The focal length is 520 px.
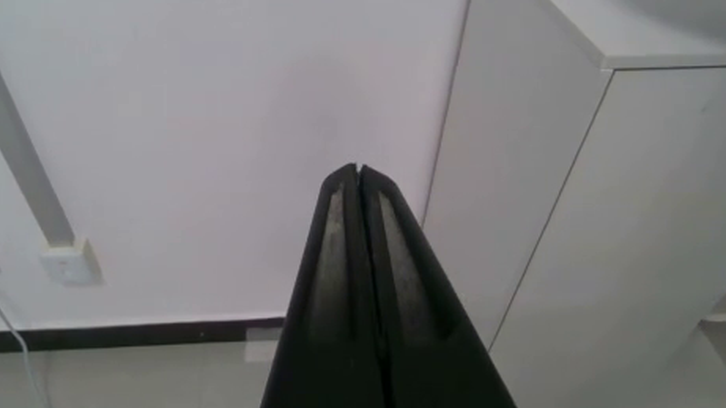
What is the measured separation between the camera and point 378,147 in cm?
68.8

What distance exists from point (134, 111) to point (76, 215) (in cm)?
20.1

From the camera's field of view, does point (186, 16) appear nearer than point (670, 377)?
Yes

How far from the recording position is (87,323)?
842mm

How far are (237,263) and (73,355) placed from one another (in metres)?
0.375

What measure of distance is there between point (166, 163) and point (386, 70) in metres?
0.307

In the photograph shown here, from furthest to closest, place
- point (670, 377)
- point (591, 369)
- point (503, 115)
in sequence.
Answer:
1. point (670, 377)
2. point (591, 369)
3. point (503, 115)

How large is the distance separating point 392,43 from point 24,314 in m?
0.736

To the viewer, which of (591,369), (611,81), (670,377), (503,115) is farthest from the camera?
(670,377)

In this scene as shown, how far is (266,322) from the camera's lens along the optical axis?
0.900m

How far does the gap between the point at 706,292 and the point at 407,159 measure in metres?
0.363

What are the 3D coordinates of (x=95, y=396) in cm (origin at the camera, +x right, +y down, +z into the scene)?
(-46.1, 33.1, 83.6)

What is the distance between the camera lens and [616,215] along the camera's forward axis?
1.428 feet

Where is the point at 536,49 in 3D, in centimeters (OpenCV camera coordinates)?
(13.8, -12.4, 42.5)

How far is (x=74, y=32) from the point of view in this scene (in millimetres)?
525

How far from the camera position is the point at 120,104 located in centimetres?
58.7

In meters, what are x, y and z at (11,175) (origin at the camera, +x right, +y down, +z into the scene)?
(-0.458, -0.037, 0.624)

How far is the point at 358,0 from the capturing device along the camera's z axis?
55.8 centimetres

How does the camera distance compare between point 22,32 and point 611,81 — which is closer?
point 611,81

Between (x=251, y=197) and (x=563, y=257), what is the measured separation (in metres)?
0.418

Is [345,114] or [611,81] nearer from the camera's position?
[611,81]

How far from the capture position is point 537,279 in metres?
0.482

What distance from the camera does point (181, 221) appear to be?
0.722 metres
